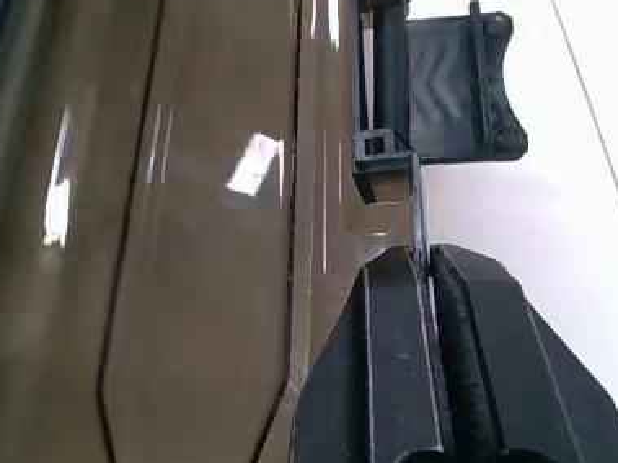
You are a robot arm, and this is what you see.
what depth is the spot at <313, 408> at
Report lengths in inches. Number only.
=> 2.6
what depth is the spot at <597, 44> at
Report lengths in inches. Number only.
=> 11.3
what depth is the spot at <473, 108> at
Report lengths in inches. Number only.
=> 4.8
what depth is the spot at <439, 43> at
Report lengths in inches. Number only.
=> 5.0
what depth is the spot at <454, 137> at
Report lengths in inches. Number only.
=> 4.7
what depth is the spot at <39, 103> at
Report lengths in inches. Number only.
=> 5.9
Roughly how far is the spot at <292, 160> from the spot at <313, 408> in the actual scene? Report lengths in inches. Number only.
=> 3.7
